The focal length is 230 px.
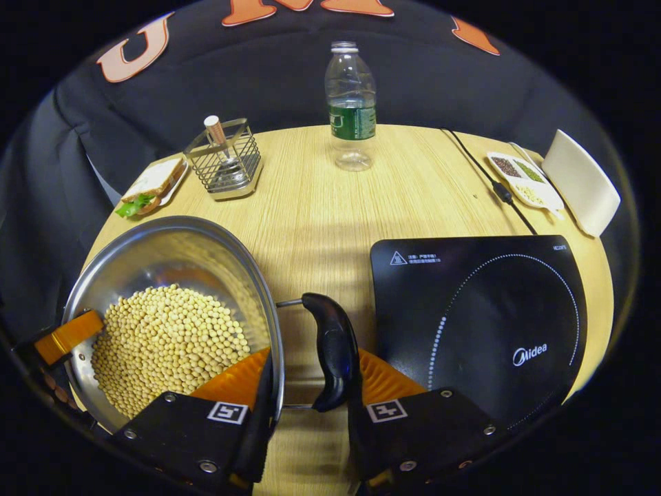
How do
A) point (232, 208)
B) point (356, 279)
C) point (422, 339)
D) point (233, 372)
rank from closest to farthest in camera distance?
point (233, 372) < point (422, 339) < point (356, 279) < point (232, 208)

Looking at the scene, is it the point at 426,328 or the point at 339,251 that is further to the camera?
the point at 339,251

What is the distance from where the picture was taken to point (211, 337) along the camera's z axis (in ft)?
0.552

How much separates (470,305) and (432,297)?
0.036 m

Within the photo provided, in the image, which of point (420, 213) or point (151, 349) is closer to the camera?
point (151, 349)

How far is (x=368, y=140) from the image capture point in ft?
0.846

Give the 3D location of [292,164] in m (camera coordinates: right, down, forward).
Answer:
(-0.057, -0.151, 0.325)

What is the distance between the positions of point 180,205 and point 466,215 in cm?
42.4

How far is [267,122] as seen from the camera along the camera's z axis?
40.1cm

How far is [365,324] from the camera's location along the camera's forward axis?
17.6 centimetres

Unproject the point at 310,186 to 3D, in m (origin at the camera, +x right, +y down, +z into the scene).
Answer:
(-0.025, -0.096, 0.290)

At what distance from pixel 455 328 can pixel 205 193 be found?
1.238 ft

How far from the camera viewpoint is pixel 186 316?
6.97 inches

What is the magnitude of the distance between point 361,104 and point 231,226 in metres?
0.236

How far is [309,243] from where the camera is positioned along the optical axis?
9.22 inches

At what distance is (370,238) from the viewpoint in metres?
0.232

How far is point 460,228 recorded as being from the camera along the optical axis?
0.757 ft

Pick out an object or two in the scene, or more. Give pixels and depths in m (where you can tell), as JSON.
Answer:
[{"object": "white holder", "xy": [582, 182]}, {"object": "black induction cooktop", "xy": [482, 317], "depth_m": 0.134}, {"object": "water bottle", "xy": [351, 103]}, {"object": "wire basket", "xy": [226, 162]}, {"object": "wooden table", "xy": [330, 200], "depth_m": 0.271}, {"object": "cable", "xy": [482, 172]}]
